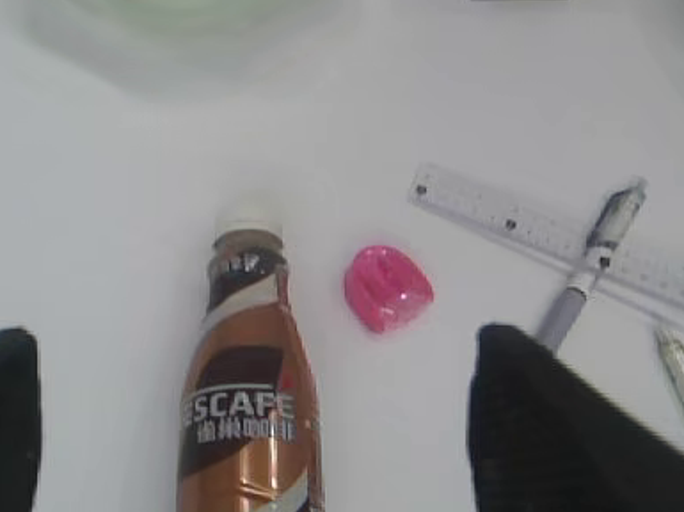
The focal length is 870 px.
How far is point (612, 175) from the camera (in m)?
0.503
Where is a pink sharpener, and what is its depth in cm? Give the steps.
Position in the image: (388, 290)
Opposite edges: (354, 258), (413, 317)
Apparent size = √((413 - 354)² + (317 - 258)²) = 83 px
Real size ≈ 3.9 cm
Distance from the camera = focal length × real size / apparent size = 870 × 3.9 / 83 = 40.9 cm
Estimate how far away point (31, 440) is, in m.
0.114
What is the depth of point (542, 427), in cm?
9.4
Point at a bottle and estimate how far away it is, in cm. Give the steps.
Position in the image: (249, 477)
Opposite edges: (182, 403), (317, 403)
Apparent size = 317 - 182 = 135 px
Real size ≈ 5.4 cm
Distance from the camera = focal length × real size / apparent size = 870 × 5.4 / 135 = 34.8 cm
